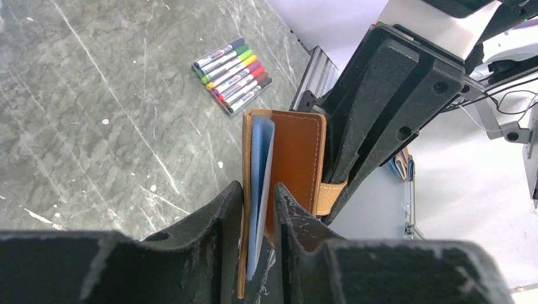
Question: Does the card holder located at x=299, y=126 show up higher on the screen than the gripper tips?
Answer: yes

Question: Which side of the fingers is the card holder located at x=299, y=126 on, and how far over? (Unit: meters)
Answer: 0.024 m to the right

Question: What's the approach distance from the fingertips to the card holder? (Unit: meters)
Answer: around 0.032 m

